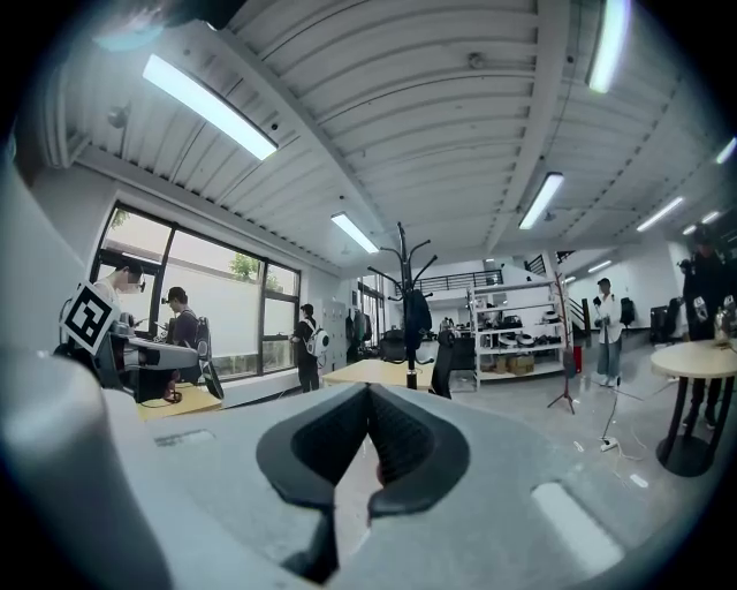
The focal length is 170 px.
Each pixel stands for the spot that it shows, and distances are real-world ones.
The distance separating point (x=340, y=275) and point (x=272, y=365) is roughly 2.70 m.
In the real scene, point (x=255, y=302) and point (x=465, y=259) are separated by 4.34 m, point to point.
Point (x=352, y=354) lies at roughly 4.62 m from the camera.
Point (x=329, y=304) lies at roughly 3.59 m from the camera.
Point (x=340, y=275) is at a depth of 4.56 m.
